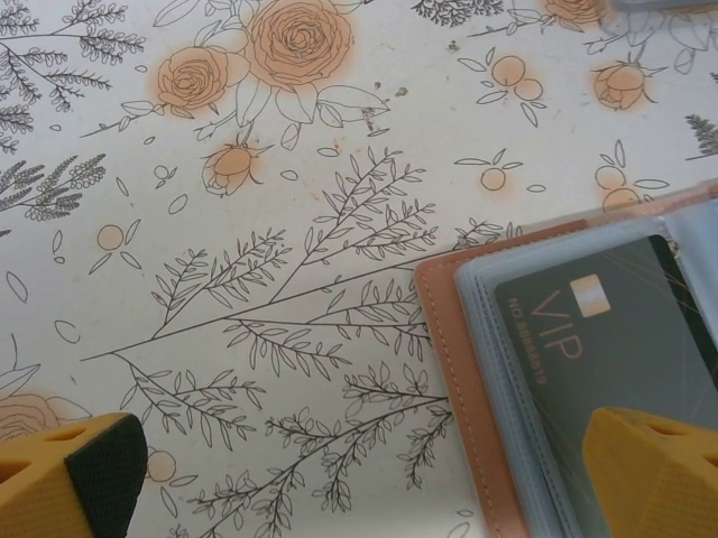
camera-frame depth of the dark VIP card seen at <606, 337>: 125mm
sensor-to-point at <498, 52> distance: 160mm
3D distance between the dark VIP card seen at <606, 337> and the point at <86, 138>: 186mm
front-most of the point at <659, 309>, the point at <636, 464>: The point at <636, 464>
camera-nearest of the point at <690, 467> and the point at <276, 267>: The point at <690, 467>
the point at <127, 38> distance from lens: 167mm
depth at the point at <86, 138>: 160mm
